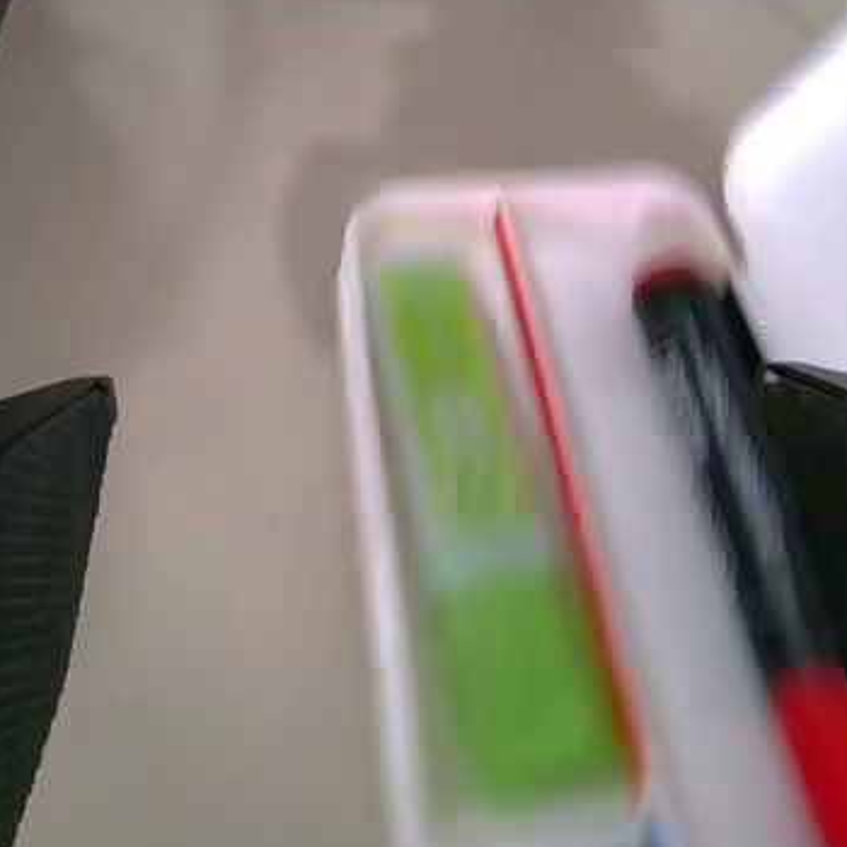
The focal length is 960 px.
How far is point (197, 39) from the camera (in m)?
0.285
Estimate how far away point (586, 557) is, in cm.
17.7
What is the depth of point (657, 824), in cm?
16.2
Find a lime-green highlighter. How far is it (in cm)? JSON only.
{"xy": [511, 635], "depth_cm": 16.5}
